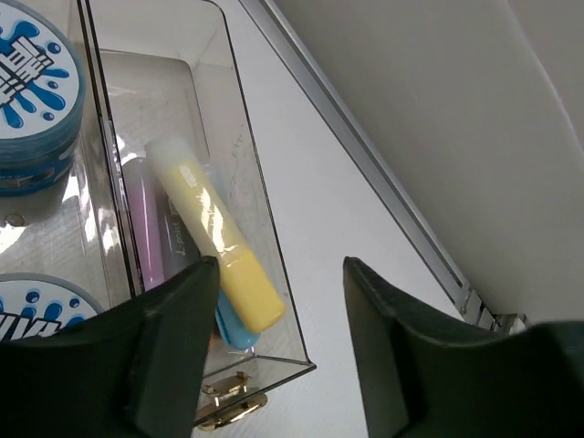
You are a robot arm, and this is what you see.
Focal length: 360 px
Input: camera to the blue-lidded jar seen at (41,70) distance pls
(in inches) Answer in a sentence.
Output: That's 5.5 in.
Input: What's the lateral misalignment of the blue-lidded jar seen at (41,70) relative to the jaws in inches? Tell me briefly.
Output: Probably 3.7 in left.
